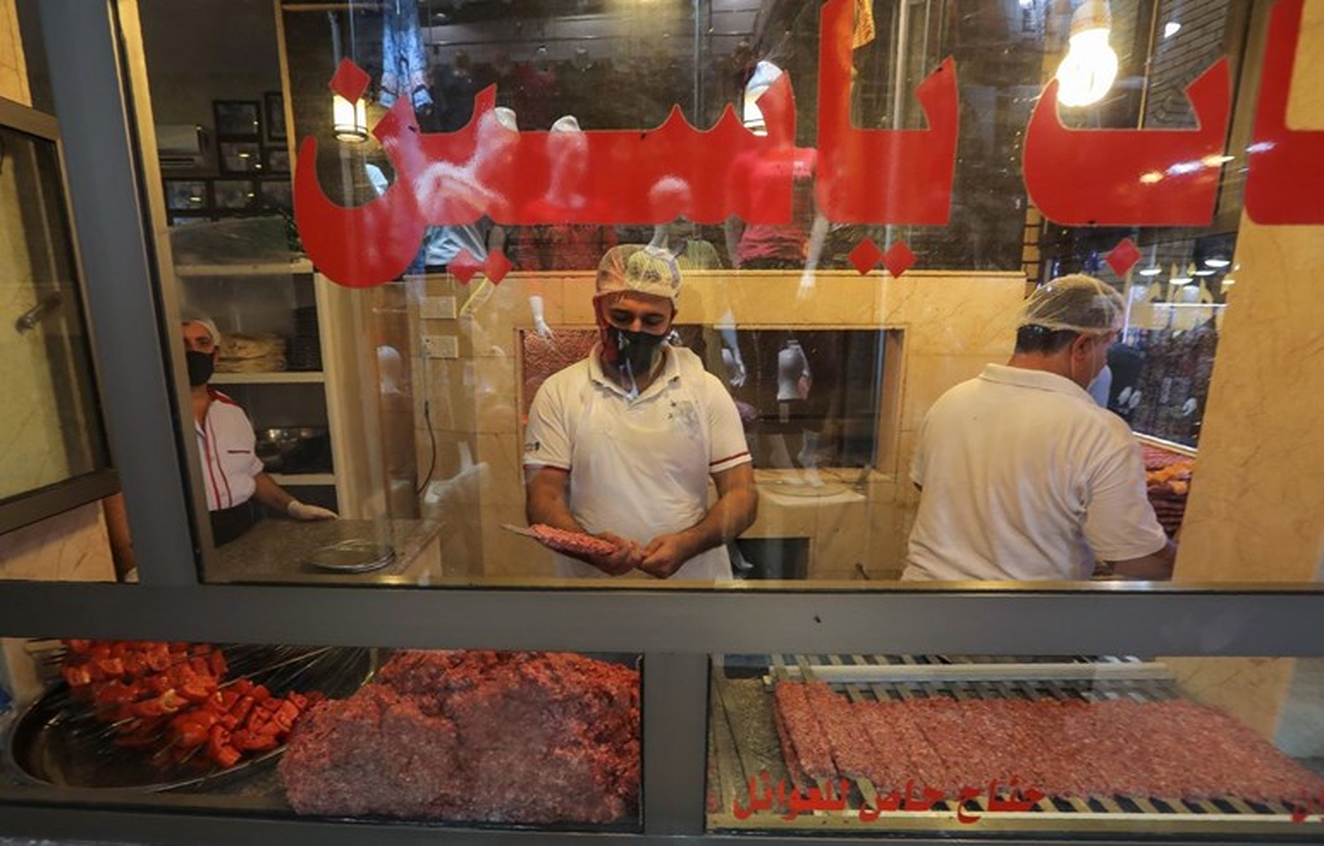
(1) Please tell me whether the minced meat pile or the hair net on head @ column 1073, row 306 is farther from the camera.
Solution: The hair net on head
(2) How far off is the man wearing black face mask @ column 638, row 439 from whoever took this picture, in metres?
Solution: 1.70 m
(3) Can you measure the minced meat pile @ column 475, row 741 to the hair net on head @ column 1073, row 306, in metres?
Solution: 1.42 m
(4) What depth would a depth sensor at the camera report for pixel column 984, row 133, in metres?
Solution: 1.08 m
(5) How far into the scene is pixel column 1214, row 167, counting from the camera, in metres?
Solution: 0.97 m
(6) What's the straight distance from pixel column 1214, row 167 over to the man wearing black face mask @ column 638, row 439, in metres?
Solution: 1.20 m
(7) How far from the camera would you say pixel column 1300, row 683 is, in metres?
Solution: 1.23 m
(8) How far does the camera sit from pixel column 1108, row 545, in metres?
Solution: 1.39 m
